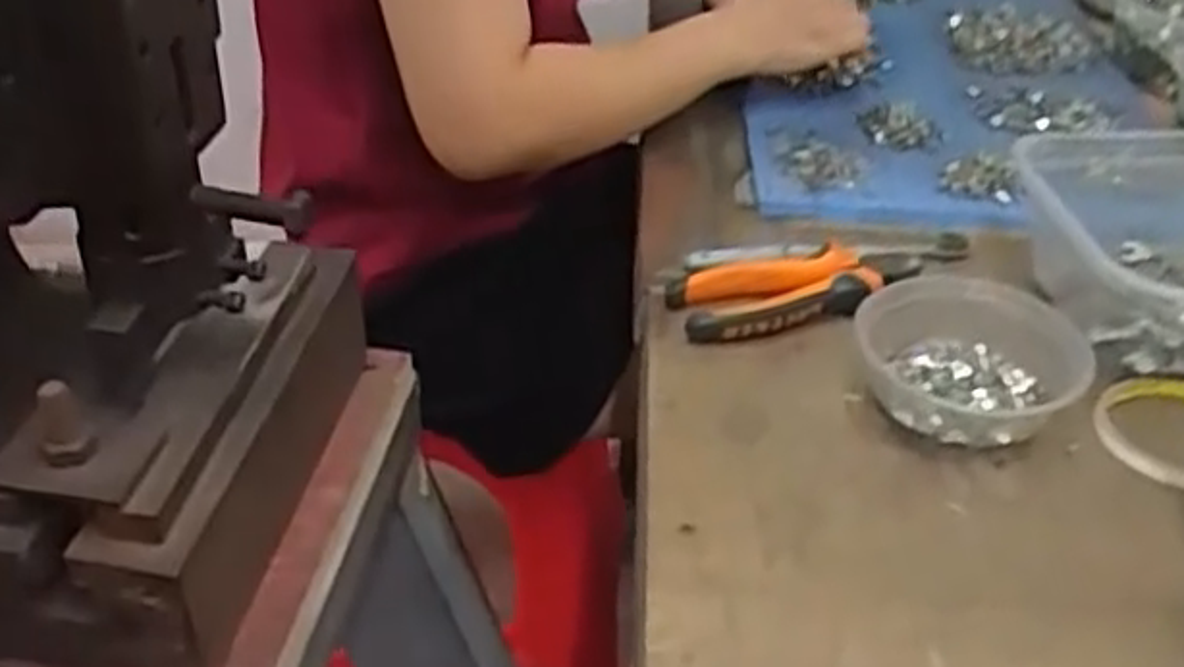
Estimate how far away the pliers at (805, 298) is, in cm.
69.6
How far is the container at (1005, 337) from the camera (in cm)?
62.5
